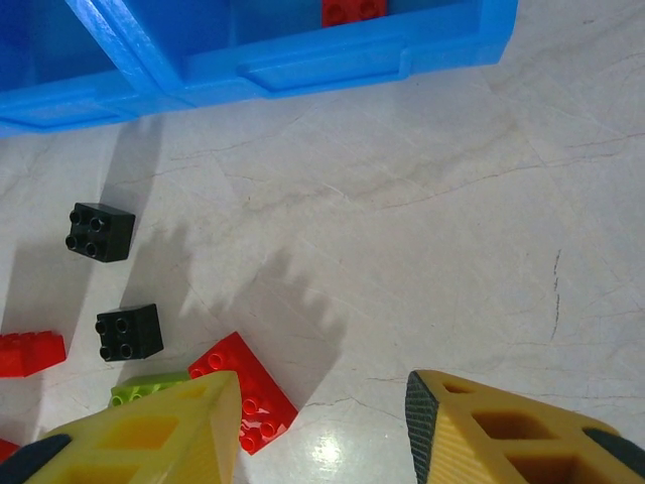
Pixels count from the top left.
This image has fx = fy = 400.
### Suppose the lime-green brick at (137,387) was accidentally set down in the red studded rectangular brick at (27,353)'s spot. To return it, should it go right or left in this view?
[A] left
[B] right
B

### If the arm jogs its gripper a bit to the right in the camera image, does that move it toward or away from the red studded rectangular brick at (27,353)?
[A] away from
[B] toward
A

